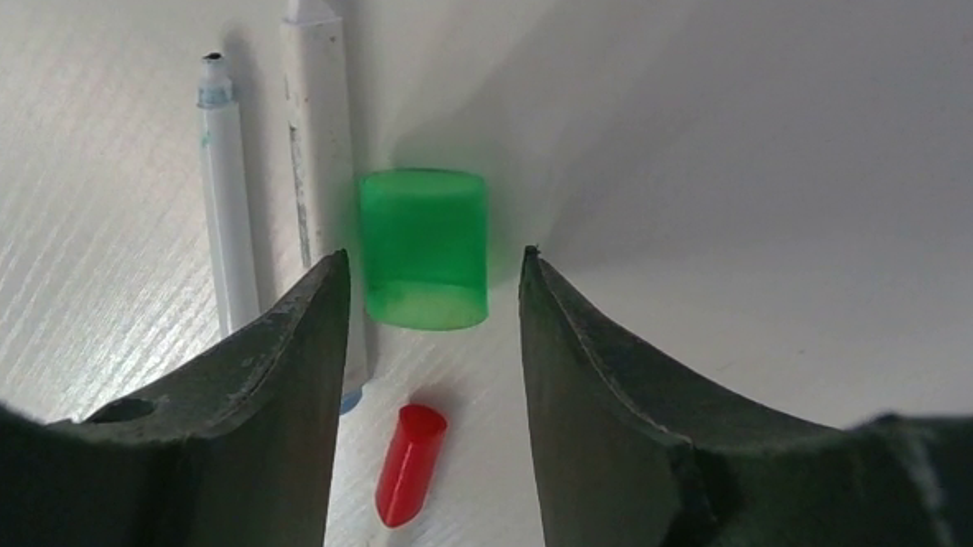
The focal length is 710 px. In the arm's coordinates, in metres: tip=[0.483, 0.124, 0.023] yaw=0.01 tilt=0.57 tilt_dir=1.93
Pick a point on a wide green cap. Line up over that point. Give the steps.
Wide green cap: pixel (423, 247)
Where the gripper would land: (434, 266)
Offset right in the image ≈ -0.002 m
Offset up in the image ≈ 0.005 m
Image right, in the arm's axes = (cos(yaw), sin(yaw)) = (cos(0.01), sin(0.01)) = (1.000, 0.010)
Image up, in the arm's axes = (-sin(yaw), cos(yaw)) = (-0.010, 1.000)
Move = offset right × image right + offset up × image up = -0.002 × (1.000, 0.010) + 0.005 × (-0.010, 1.000) = (-0.002, 0.005) m
New position = tip + move = (0.483, 0.124) + (-0.002, 0.005) = (0.481, 0.129) m
Length of the move = √((-0.002)² + 0.005²) = 0.005 m
Already lined up (within 0.02 m)? 0.005 < 0.02, so yes
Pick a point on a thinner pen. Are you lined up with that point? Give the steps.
Thinner pen: pixel (224, 205)
Where the gripper would land: (434, 266)
Offset right in the image ≈ -0.048 m
Offset up in the image ≈ 0.008 m
Image right, in the arm's axes = (cos(yaw), sin(yaw)) = (cos(0.01), sin(0.01)) = (1.000, 0.010)
Image up, in the arm's axes = (-sin(yaw), cos(yaw)) = (-0.010, 1.000)
Move = offset right × image right + offset up × image up = -0.048 × (1.000, 0.010) + 0.008 × (-0.010, 1.000) = (-0.048, 0.008) m
New position = tip + move = (0.483, 0.124) + (-0.048, 0.008) = (0.435, 0.132) m
Length of the move = √((-0.048)² + 0.008²) = 0.049 m
Lined up (within 0.02 m)? 0.049 ≥ 0.02, so no
